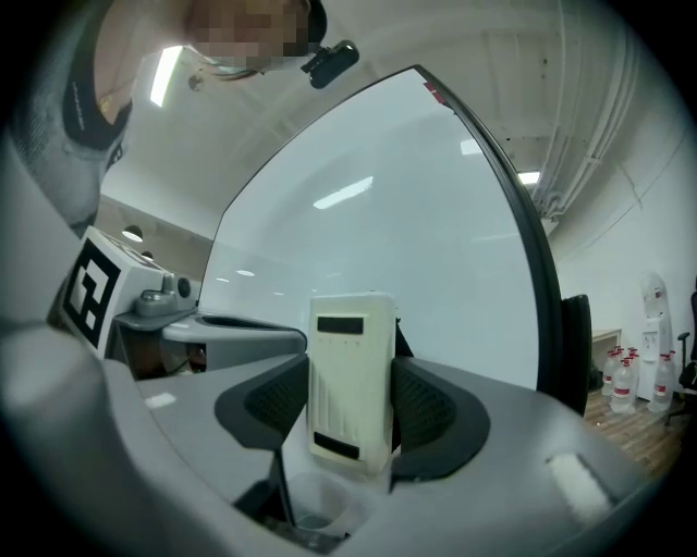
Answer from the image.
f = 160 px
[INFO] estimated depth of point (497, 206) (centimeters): 13
